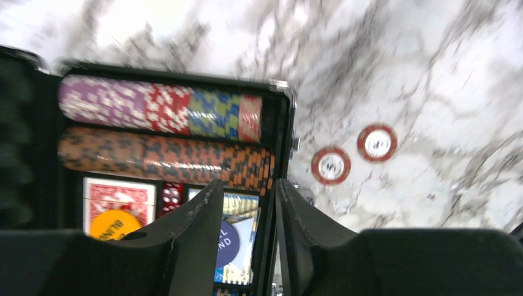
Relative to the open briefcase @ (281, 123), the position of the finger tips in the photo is lower.
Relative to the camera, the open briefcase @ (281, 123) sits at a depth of 23 centimetres.
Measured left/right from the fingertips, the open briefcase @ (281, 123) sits 2 centimetres right.
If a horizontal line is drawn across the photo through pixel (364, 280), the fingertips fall above it.
